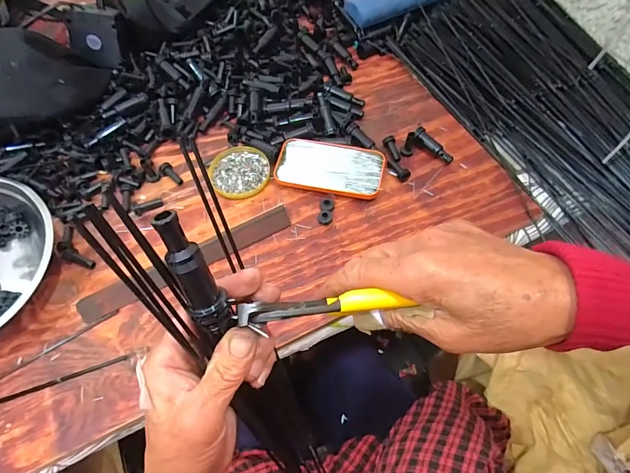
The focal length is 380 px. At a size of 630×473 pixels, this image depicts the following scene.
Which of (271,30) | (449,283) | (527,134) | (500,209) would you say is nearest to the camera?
(449,283)

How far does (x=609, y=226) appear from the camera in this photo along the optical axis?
50.3cm

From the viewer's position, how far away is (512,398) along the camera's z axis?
2.164ft

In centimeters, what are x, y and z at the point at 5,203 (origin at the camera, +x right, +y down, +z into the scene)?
(-39.9, -4.2, 49.6)

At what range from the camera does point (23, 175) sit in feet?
1.768

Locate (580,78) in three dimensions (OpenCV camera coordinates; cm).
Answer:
(37.6, -22.3, 54.5)

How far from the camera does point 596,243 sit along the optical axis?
19.86 inches

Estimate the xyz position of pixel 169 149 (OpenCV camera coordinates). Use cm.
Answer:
(-22.0, -13.2, 58.1)

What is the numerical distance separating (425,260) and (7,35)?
633 millimetres

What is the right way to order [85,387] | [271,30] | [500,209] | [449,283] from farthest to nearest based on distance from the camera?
1. [271,30]
2. [500,209]
3. [85,387]
4. [449,283]

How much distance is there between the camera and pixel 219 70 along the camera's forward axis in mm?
626

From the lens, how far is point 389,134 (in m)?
0.577

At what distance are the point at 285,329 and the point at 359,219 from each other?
172 mm

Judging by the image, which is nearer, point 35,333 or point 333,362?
point 35,333

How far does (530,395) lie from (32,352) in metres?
0.745

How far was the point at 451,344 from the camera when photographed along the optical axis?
8.69 inches

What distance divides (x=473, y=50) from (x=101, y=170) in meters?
0.595

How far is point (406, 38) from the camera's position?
2.206ft

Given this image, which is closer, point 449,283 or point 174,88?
point 449,283

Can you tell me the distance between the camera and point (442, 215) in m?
0.506

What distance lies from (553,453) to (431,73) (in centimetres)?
65.7

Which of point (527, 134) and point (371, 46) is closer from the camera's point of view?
point (527, 134)

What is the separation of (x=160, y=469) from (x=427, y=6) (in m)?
0.739
